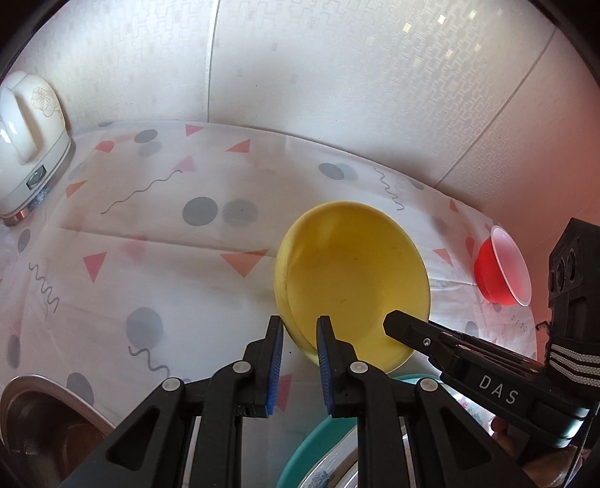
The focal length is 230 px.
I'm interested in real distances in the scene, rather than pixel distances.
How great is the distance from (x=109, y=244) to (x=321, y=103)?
27.2 centimetres

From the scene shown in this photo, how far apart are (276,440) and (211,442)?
0.10 metres

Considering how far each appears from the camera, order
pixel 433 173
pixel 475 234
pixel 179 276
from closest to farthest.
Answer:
pixel 179 276
pixel 475 234
pixel 433 173

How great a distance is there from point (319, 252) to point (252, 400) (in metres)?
0.13

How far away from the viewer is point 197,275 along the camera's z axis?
156 millimetres

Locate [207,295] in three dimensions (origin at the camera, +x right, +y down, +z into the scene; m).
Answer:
(-0.064, 0.023, 0.152)

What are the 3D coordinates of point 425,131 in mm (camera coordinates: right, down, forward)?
(183, -188, 255)

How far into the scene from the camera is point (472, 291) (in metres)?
0.23

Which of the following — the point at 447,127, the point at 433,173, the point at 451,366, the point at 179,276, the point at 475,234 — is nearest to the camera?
the point at 451,366

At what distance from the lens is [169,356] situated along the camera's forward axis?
0.415 ft

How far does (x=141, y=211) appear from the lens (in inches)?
6.46

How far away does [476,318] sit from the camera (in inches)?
8.19

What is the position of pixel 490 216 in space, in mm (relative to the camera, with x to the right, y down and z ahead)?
(468, -112, 407)

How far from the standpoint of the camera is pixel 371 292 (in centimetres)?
17.9

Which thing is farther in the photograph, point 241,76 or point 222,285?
point 241,76

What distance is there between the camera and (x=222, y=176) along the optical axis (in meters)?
0.20

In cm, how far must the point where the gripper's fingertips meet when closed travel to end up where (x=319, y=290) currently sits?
4.4

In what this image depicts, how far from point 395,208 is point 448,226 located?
3.80 inches

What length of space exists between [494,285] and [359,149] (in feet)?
0.85

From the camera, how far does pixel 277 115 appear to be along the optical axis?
0.25m

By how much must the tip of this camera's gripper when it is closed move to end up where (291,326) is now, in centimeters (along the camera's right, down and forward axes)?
(-0.3, -0.2, -1.5)

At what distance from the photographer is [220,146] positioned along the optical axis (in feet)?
0.72

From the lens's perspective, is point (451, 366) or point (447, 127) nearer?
point (451, 366)

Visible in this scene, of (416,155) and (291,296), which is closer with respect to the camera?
(291,296)

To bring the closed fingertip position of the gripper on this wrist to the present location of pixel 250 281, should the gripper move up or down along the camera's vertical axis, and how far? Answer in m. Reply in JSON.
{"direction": "up", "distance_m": 0.021}

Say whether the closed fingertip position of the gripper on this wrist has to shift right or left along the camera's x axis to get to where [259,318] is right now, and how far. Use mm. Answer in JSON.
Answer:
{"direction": "left", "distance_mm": 27}

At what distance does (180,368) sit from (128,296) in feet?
0.21
